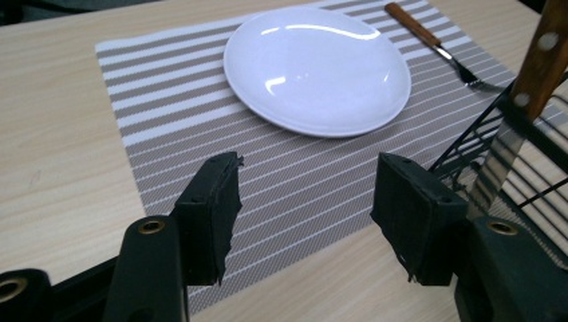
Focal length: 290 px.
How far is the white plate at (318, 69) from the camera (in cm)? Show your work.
Real size ≈ 19.8 cm
Edge pixels: (227, 45), (408, 99)
Apparent size = √((408 - 227)² + (99 - 45)²) = 189 px
Depth = focal length × real size / apparent size = 290 × 19.8 / 189 = 30.4 cm
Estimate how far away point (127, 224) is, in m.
0.219
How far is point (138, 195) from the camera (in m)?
0.232
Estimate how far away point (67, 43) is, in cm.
31.7
